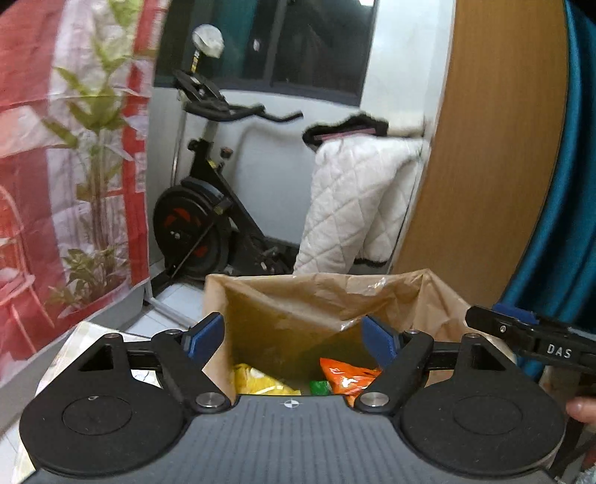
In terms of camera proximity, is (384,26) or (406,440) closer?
(406,440)

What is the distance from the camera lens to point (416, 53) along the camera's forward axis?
842mm

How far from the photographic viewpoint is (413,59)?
2.826 feet

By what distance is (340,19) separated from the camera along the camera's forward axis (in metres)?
1.007

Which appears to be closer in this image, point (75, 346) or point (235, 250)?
point (75, 346)

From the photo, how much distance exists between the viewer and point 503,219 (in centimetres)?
49.9

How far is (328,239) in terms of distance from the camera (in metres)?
0.789

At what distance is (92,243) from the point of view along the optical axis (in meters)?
0.748

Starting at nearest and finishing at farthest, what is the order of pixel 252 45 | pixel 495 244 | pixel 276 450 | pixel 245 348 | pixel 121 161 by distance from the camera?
pixel 276 450, pixel 245 348, pixel 495 244, pixel 121 161, pixel 252 45

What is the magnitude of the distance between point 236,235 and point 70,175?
2.415ft

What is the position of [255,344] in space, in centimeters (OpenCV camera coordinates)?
(-4.4, 11.4, 32.0)

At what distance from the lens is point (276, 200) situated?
4.398ft

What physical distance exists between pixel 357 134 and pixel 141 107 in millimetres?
725

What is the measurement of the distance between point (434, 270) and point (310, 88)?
3.505ft

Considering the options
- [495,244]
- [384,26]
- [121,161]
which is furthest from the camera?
[384,26]

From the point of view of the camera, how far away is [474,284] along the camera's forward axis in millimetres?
581

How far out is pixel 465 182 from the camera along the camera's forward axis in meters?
0.508

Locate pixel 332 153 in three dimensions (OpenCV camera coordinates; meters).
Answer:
(0.125, -0.297, 0.813)

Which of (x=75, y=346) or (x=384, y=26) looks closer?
(x=75, y=346)

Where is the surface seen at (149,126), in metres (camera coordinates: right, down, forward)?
(-0.709, -0.616, 1.157)

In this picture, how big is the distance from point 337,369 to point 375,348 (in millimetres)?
250

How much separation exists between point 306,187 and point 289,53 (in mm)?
740

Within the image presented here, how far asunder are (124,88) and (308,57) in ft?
3.004
